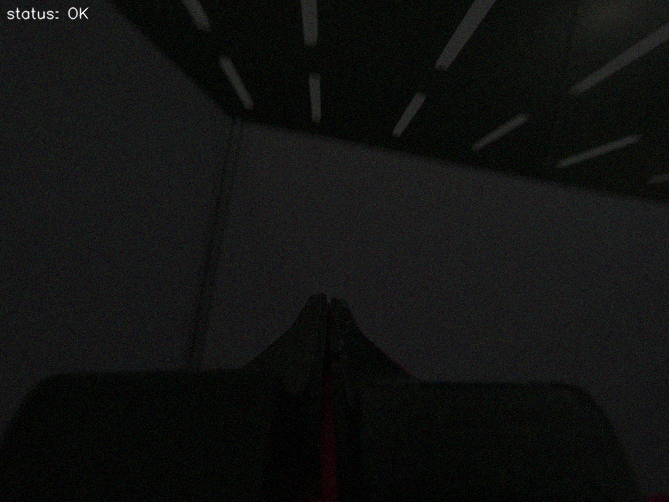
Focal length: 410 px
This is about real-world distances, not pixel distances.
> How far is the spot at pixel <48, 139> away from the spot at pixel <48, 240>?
I'd say 0.11 m.
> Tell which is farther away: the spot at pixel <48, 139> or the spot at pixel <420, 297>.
The spot at pixel <420, 297>, by depth.
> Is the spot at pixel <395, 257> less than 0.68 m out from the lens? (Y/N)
N
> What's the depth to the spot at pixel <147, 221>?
It's about 0.64 m away.
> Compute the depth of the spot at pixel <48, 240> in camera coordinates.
0.44 m.
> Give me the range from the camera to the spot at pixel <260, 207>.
Depth: 0.89 m.
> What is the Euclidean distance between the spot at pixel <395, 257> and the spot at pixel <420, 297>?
Looks like 0.10 m.
